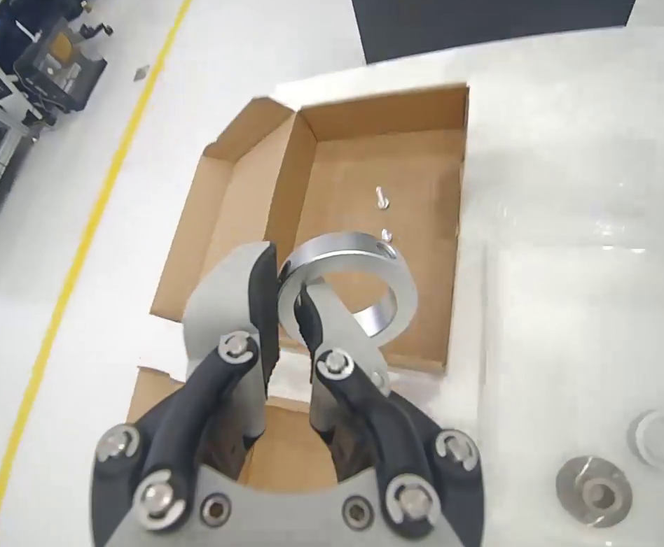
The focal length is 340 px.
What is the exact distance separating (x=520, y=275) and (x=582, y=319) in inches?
2.66

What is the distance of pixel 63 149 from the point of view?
221.1 centimetres

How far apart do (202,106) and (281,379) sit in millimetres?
1909

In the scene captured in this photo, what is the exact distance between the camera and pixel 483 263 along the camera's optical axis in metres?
0.389

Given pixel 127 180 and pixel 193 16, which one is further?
pixel 193 16

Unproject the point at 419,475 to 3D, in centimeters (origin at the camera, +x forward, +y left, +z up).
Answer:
(6.7, -1.7, -4.0)

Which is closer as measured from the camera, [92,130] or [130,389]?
[130,389]

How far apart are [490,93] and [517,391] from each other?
14.58 inches

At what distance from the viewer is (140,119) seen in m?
2.008

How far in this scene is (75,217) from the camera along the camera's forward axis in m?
1.870

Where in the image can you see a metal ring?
(354, 246)

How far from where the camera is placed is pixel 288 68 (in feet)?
5.617

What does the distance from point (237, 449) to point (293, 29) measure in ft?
7.329

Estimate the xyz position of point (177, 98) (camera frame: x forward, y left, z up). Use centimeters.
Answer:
(194.1, 94.1, 108.2)

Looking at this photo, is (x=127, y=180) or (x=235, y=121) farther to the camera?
(x=127, y=180)

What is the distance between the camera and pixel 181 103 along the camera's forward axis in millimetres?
1906

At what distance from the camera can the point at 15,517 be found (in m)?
1.268

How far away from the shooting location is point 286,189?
0.449 metres
